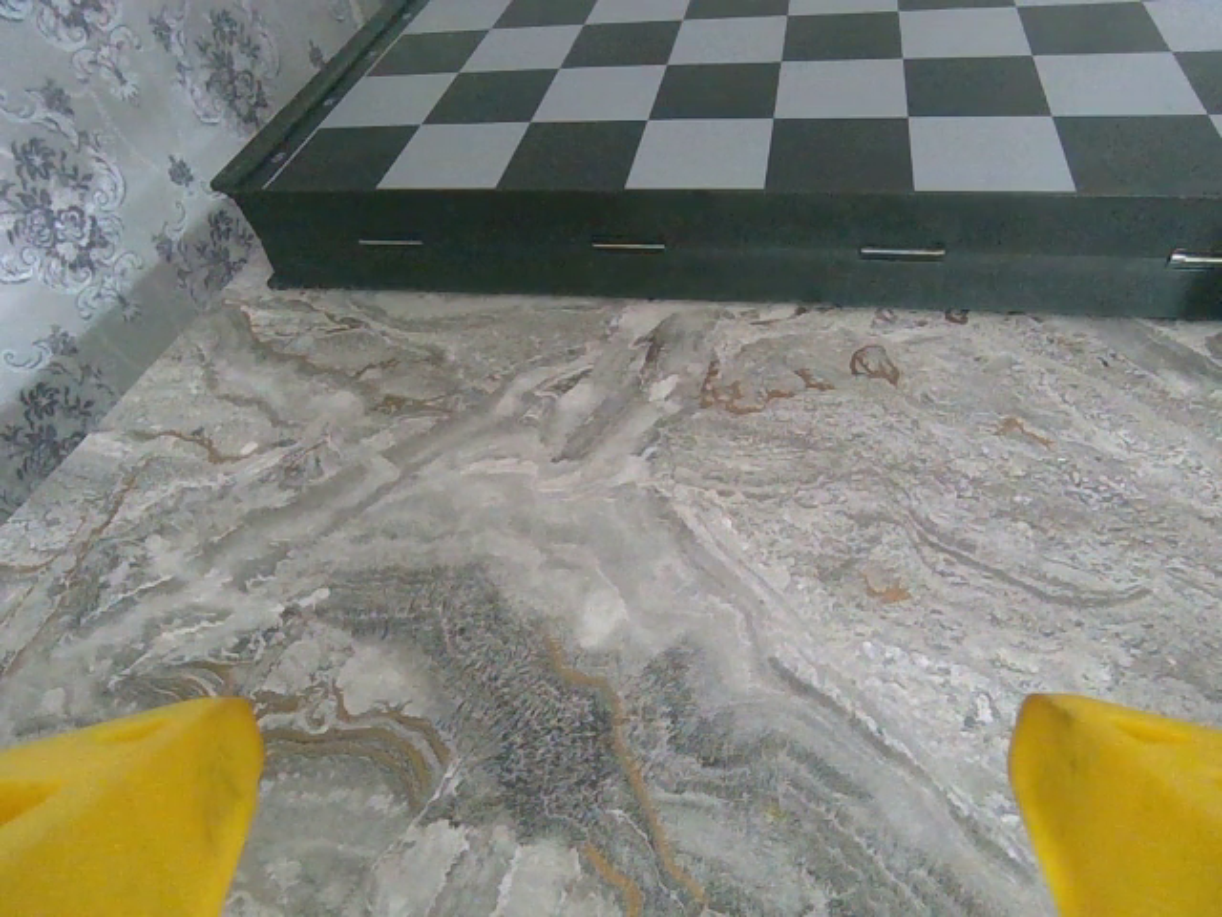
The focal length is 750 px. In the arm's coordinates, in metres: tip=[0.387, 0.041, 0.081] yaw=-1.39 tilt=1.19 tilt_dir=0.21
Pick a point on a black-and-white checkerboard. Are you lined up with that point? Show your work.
Black-and-white checkerboard: at (1079, 96)
Spot straight below the gripper: (660, 872)
Offset right in the picture ≈ 0.135 m
Offset up in the picture ≈ 0.193 m
Picture right, in the arm's axes = (cos(yaw), sin(yaw)) = (cos(-1.39), sin(-1.39)) = (0.180, -0.984)
Picture up, in the arm's axes = (-sin(yaw), cos(yaw)) = (0.984, 0.180)
Move = offset right * picture right + offset up * picture up = 0.135 * (0.180, -0.984) + 0.193 * (0.984, 0.180) = (0.214, -0.098) m
New position = tip + move = (0.387, 0.041) + (0.214, -0.098) = (0.601, -0.057) m
Distance to move = sqrt(0.214^2 + (-0.098)^2) = 0.235 m
Lined up (within 0.02 m)? 0.235 >= 0.02, so no
